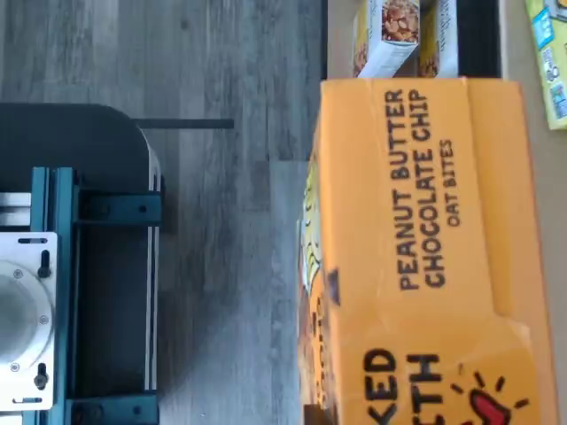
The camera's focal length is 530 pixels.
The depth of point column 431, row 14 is 90 cm.
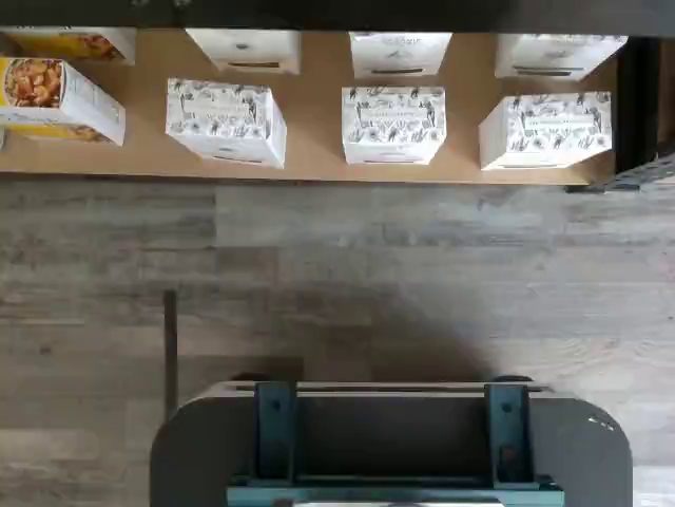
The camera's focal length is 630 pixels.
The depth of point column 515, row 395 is 65 cm.
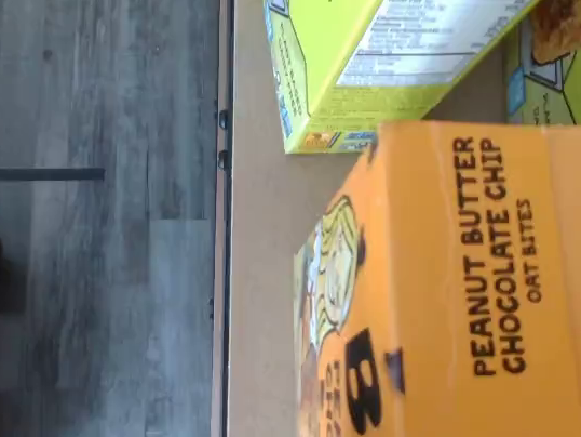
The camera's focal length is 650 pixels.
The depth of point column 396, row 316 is 12 cm.
